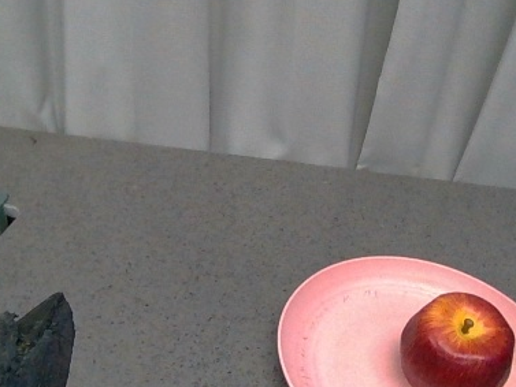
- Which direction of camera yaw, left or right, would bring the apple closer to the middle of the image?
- Right.
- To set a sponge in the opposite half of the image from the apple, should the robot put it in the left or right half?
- Left.
